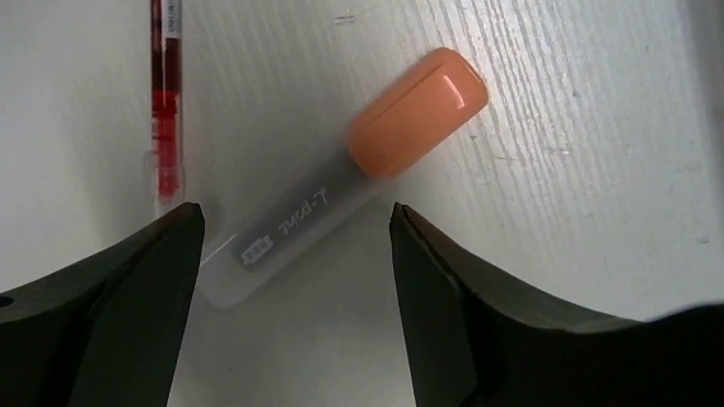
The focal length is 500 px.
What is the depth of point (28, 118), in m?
0.186
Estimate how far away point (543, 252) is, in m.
0.169
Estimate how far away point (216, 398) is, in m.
0.197
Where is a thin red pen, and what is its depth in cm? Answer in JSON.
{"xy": [164, 40], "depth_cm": 16.6}
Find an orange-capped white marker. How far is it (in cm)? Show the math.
Pixel: (342, 182)
Edges: (202, 285), (472, 67)
Span in pixels = √((472 − 202)² + (285 − 67)²) = 347 px
True span ≈ 12.1 cm
Distance from the camera = focal length × true span ÷ span in pixels = 500 × 12.1 ÷ 347 = 17.4 cm
